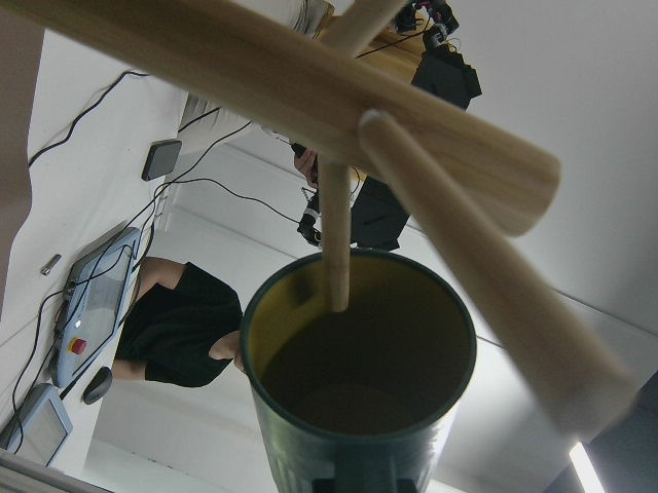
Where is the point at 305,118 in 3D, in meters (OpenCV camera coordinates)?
(-0.006, -0.031, 0.112)

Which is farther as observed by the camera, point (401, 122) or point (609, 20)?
point (609, 20)

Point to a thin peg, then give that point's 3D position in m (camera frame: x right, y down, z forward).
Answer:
[335,235], at (0.002, -0.004, 0.150)

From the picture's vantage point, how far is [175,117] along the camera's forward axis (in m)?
1.047

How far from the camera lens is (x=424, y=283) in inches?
6.62

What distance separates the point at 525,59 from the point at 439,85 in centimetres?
150.7

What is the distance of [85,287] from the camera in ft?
2.772

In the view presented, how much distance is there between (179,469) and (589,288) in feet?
7.546

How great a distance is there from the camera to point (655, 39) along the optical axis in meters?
2.082

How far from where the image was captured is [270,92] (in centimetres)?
11.0

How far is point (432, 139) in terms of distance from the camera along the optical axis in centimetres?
11.2

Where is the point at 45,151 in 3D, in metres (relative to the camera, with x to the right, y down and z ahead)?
(-0.365, -0.126, 0.613)

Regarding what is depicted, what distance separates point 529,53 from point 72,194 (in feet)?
6.813

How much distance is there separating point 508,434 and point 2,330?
2.875 m

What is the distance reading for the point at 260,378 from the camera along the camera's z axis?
178 mm

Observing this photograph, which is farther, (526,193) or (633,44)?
(633,44)

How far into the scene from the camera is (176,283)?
166.7cm

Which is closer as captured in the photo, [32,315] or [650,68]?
[32,315]
